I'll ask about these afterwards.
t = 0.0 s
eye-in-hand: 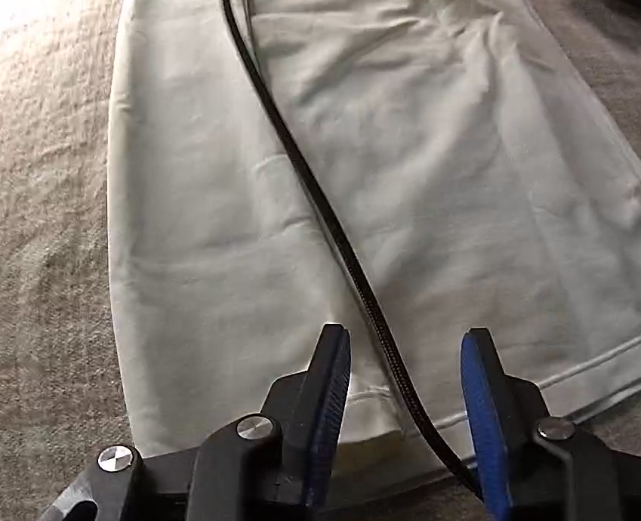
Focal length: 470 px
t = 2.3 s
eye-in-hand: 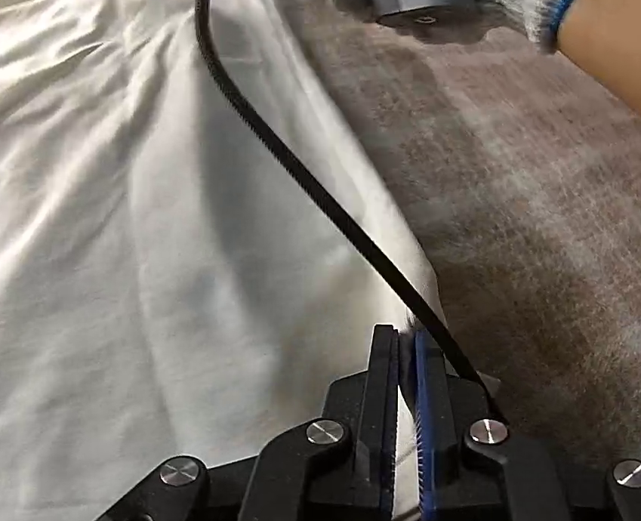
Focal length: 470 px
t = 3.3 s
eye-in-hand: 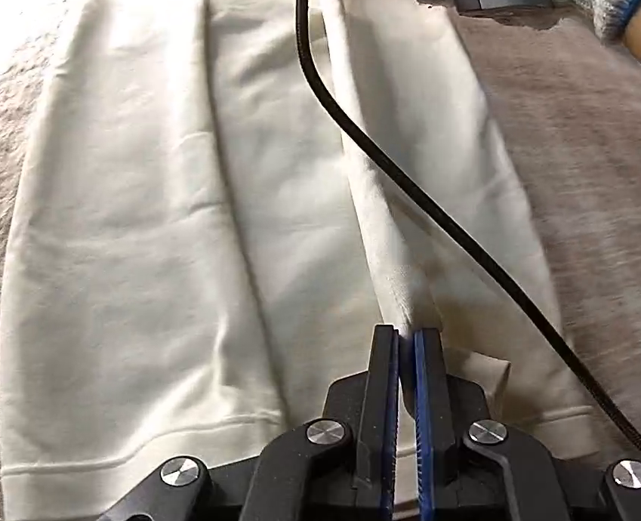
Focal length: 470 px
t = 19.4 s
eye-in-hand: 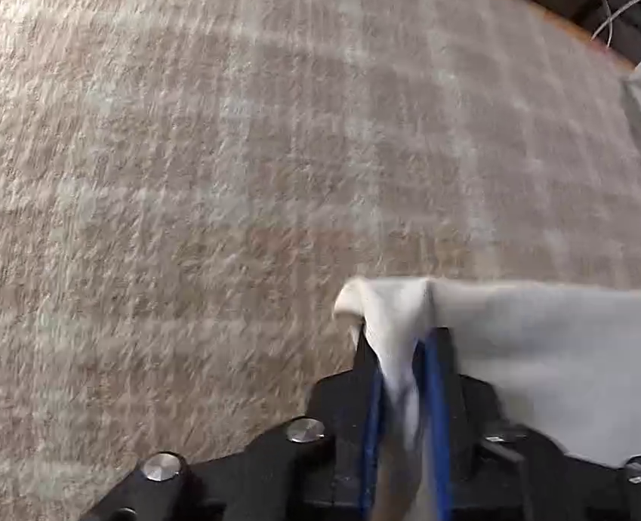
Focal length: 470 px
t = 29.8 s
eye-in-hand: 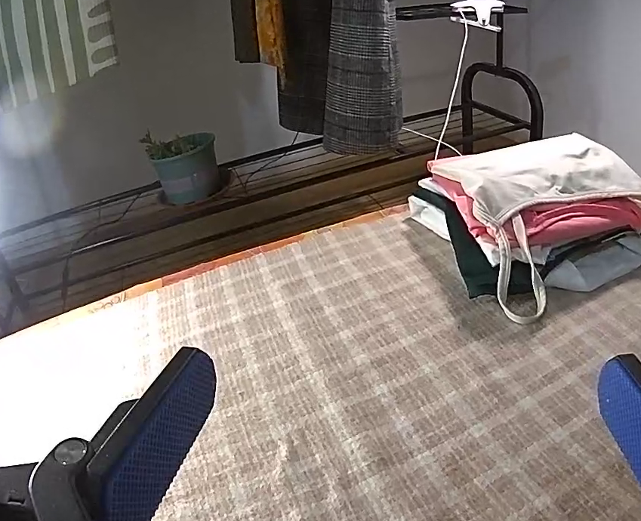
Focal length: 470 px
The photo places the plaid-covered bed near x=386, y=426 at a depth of 13.4 in.
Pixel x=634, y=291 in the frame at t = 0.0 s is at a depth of 7.0 in.
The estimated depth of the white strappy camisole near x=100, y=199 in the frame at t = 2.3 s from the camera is 6.1 in.
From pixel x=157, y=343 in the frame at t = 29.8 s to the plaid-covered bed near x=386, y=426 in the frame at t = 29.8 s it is 10.3 in.
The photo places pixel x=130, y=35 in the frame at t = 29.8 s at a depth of 46.9 in.
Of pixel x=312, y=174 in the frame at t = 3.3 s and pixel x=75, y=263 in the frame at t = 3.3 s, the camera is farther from pixel x=312, y=174 in the frame at t = 3.3 s.
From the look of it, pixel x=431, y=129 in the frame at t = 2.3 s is 7.4 in from the camera.
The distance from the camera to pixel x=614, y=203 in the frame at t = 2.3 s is 7.0 in.
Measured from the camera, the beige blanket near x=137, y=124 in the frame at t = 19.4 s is 5.4 in away.
